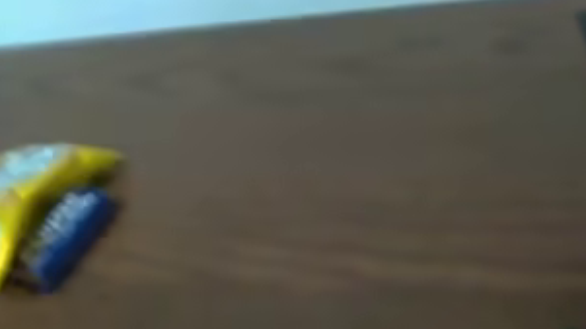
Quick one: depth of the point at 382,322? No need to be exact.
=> about 33 cm
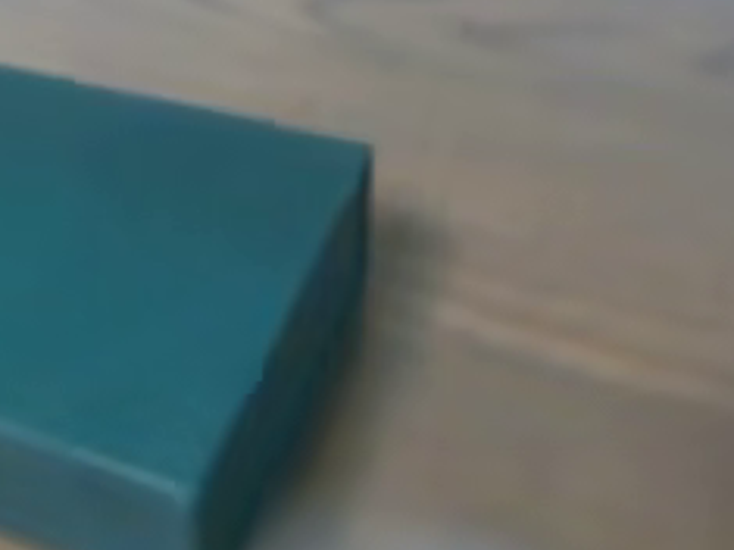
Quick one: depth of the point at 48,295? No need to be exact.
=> about 35 cm
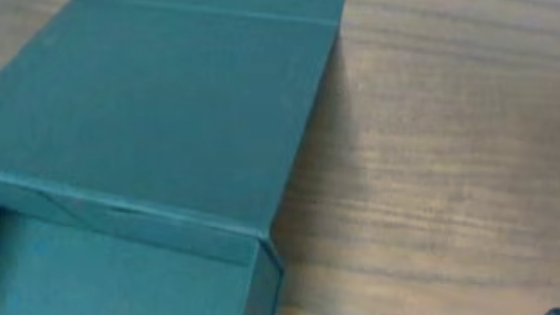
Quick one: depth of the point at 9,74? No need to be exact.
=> about 37 cm
